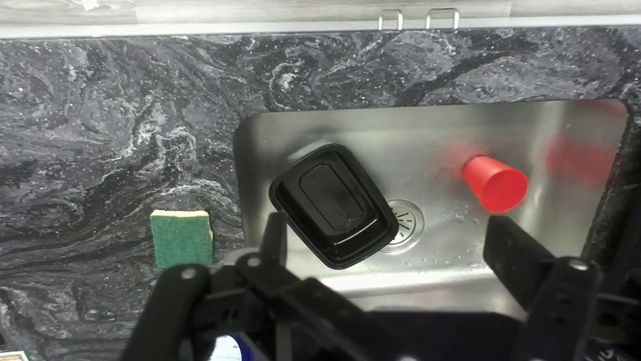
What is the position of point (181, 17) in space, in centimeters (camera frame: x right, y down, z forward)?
(-14.7, -17.4, 38.9)

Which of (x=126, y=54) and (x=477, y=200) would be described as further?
(x=477, y=200)

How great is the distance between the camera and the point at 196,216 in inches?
18.25

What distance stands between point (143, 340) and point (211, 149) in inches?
14.83

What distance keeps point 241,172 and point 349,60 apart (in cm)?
19.6

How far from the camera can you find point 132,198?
459 mm

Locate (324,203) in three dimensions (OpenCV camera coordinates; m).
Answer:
(0.007, 0.038, 0.639)

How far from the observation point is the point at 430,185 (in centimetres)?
64.9

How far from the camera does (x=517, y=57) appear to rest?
42.4 cm

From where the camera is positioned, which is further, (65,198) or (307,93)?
(65,198)

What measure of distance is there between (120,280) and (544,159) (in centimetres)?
69.0

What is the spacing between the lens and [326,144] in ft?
1.827

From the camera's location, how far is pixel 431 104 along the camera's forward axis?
1.440 ft

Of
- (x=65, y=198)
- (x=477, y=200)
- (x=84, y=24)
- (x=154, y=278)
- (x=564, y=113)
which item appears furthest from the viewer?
(x=477, y=200)

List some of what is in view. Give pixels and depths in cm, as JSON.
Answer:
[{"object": "sponge", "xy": [181, 240], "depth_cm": 47.3}, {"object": "sink", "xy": [440, 125], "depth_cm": 60.0}, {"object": "red cup", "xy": [496, 185], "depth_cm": 56.0}, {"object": "dark marbled counter", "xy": [95, 131], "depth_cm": 41.9}, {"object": "black tray", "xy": [333, 205], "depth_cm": 64.4}]

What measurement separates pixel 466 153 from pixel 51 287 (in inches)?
25.93

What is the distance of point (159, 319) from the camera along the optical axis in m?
0.088

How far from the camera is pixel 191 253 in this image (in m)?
0.484
